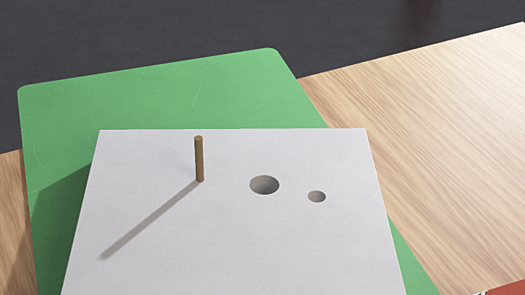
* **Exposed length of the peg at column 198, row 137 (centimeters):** 3.8cm
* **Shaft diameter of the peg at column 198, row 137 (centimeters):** 0.6cm
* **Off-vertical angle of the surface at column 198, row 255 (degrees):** 90 degrees
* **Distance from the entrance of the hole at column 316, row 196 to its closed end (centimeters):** 0.5cm
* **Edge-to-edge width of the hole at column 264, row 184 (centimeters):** 2.2cm
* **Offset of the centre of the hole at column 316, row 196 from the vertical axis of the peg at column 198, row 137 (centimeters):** 8.5cm
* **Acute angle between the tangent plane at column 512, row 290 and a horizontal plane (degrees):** 50 degrees
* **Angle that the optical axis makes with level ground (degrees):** 38 degrees
